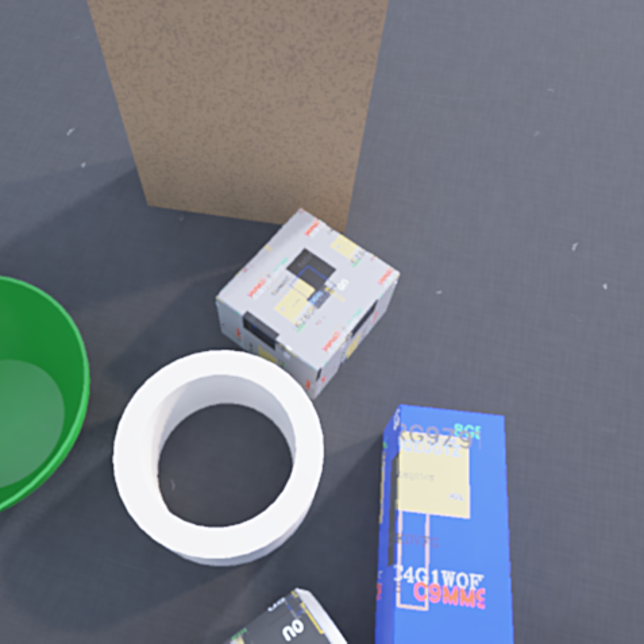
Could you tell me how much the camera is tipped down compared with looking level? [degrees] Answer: 64
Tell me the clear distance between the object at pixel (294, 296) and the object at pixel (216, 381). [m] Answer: 0.01
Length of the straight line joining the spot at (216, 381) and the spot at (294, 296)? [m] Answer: 0.06
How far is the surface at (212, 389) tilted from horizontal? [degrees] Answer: 90
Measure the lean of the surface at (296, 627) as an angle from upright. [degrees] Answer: 51
